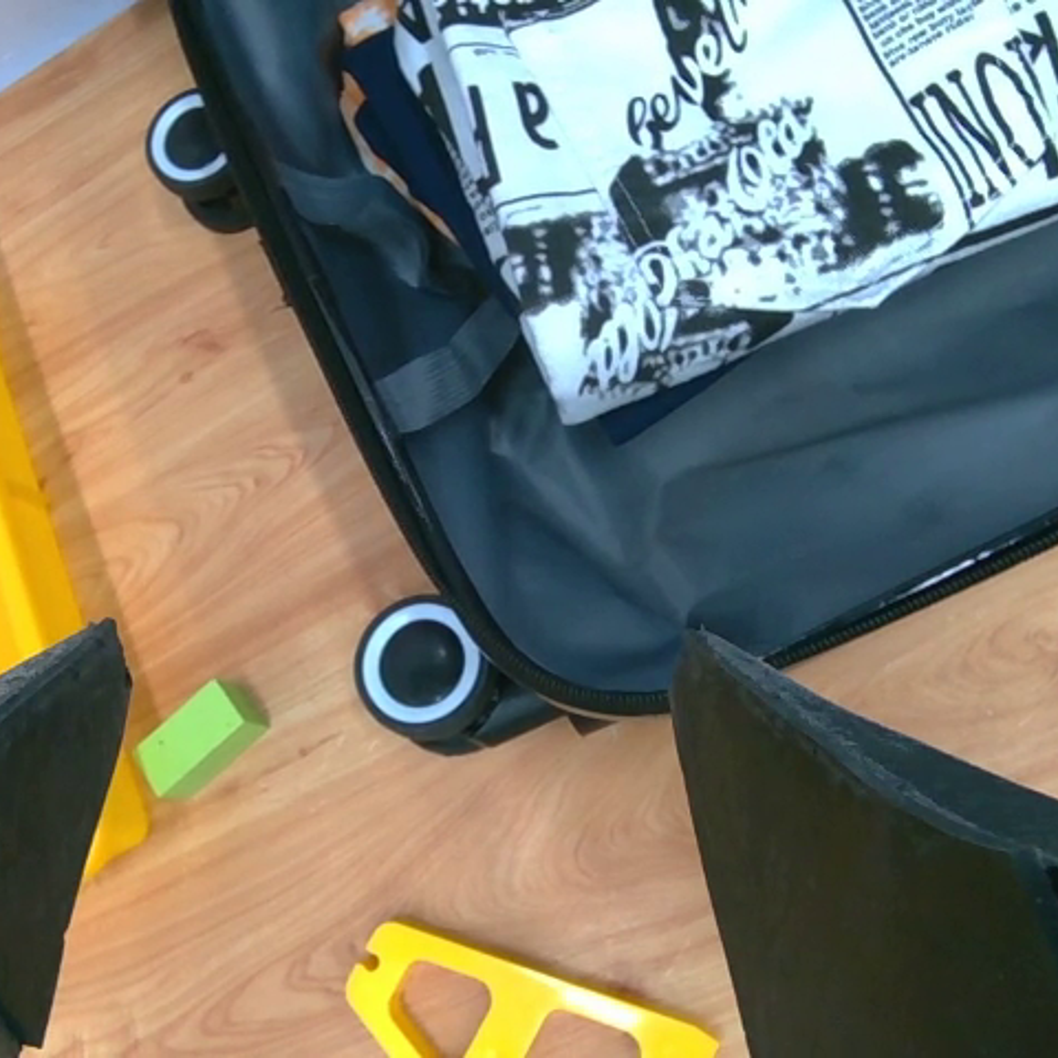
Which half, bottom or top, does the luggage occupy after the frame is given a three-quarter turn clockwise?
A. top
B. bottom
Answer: A
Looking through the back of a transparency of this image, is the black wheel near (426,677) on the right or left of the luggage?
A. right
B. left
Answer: A
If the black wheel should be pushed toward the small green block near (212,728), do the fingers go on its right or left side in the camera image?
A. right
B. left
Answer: A
